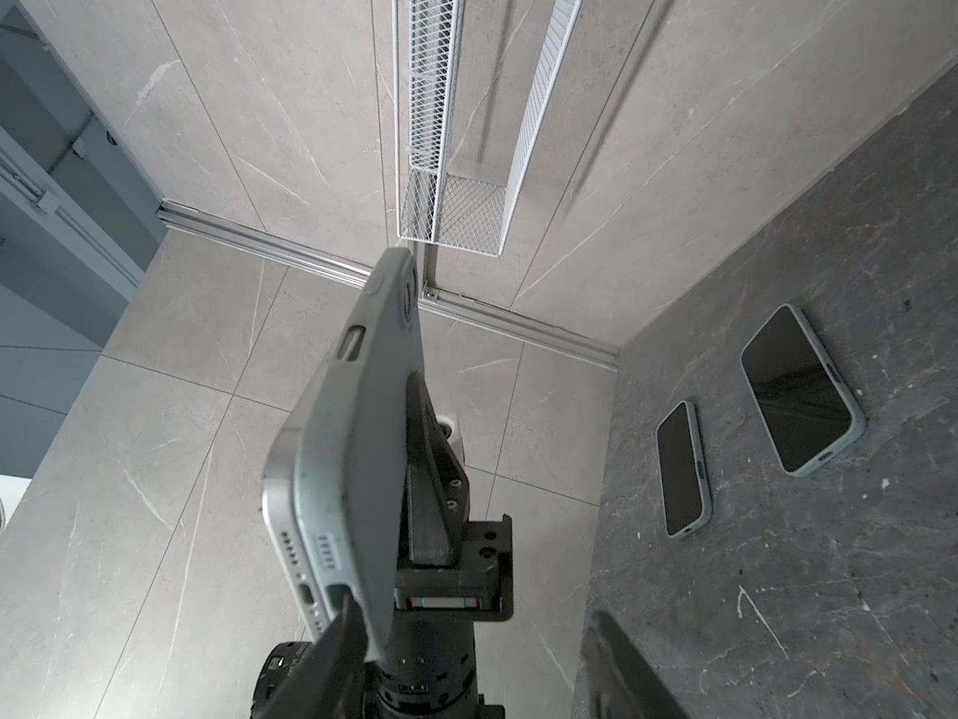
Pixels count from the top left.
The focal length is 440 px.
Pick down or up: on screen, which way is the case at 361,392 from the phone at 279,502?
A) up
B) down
A) up
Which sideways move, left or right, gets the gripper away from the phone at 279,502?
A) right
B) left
A) right
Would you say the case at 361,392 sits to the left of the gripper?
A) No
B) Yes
B) Yes
